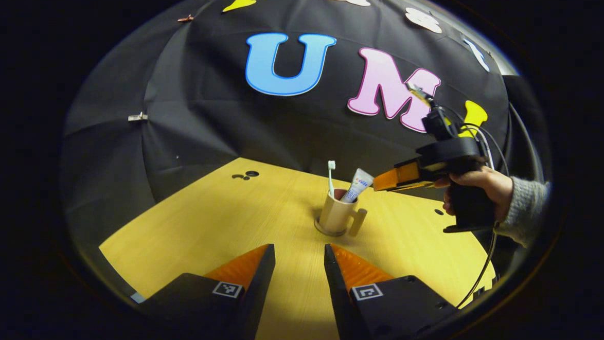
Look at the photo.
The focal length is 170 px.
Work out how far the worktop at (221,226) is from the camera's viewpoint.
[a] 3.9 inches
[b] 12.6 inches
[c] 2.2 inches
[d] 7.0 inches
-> b
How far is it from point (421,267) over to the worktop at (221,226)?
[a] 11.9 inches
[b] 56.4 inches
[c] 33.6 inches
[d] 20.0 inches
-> d
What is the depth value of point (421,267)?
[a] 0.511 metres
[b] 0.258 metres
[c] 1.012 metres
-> b
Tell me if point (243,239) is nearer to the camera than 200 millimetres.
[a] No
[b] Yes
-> a
